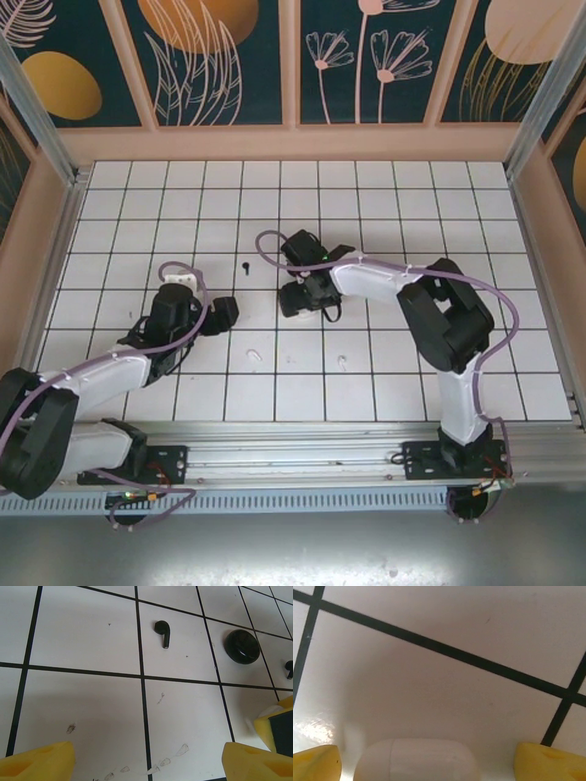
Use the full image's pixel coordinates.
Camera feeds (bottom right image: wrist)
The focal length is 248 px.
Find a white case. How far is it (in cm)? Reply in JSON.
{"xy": [416, 775], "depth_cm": 8.5}
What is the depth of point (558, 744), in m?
0.091
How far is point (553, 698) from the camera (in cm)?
8.8
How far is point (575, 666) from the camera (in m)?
0.086
